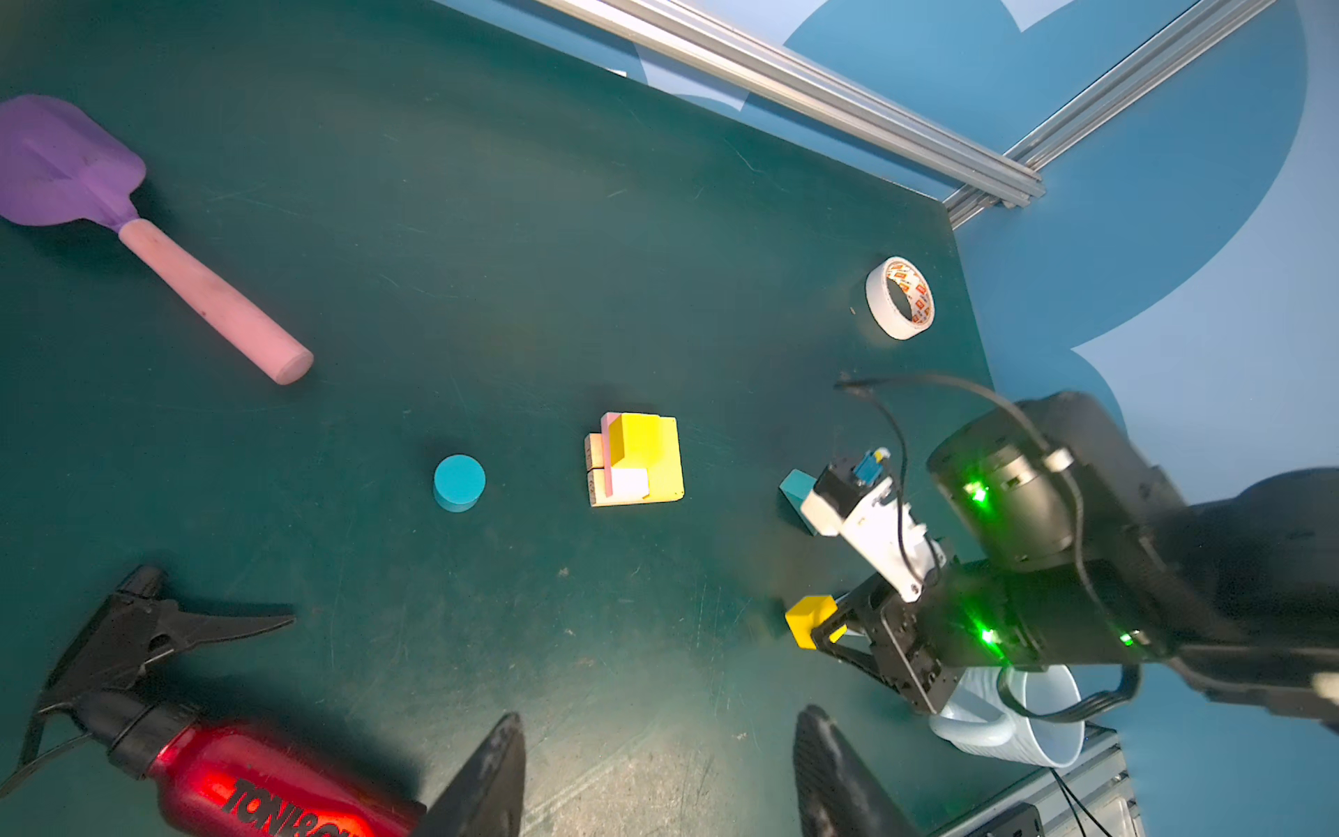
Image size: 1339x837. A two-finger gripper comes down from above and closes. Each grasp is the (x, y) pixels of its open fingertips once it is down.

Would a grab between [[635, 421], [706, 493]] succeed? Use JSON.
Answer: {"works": false, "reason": "finger_hits_object"}

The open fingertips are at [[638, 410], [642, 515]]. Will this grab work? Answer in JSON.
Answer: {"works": true}

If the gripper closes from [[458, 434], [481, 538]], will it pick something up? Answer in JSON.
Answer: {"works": true}

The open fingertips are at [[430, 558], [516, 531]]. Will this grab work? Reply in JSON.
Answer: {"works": false, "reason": "misses"}

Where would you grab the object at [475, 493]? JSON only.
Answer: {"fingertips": [[417, 477], [496, 497]]}

